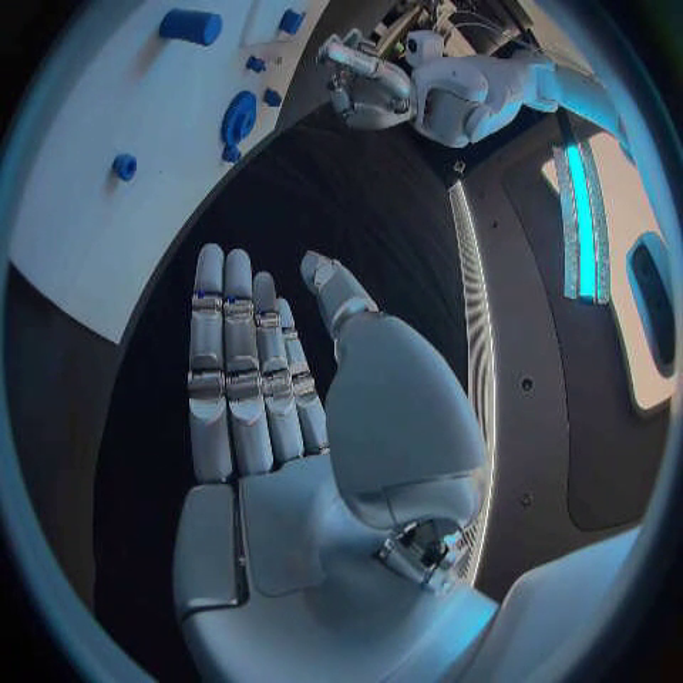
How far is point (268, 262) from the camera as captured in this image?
637 millimetres

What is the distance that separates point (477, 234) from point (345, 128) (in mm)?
1619

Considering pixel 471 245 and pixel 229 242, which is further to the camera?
pixel 471 245

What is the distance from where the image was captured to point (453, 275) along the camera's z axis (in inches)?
58.80

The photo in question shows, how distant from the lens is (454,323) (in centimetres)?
132.9

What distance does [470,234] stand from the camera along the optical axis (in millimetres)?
1714

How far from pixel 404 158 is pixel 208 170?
2.045 meters

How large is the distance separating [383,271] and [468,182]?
7.261 ft

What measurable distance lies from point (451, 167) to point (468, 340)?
2.081 meters

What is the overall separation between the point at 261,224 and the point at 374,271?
56.5 centimetres

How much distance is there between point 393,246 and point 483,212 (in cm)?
157.5

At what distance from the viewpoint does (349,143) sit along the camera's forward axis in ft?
3.500

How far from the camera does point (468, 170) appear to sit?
1837 mm

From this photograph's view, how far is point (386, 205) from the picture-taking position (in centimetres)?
111.9

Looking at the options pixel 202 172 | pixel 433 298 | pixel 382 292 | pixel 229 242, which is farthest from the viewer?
pixel 433 298

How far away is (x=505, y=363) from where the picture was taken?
1.151 meters

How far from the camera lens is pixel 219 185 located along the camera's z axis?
22.3cm

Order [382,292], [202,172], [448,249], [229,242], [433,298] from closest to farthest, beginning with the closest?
1. [202,172]
2. [229,242]
3. [382,292]
4. [433,298]
5. [448,249]

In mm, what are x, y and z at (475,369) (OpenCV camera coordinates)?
(1098, 174, 1272)

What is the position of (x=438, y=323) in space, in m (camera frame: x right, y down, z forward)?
(0.698, -0.098, 1.197)

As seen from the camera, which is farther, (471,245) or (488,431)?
(471,245)

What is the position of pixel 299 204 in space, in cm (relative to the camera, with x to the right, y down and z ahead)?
(-15.9, -48.0, 74.9)

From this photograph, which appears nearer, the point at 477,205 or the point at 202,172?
the point at 202,172
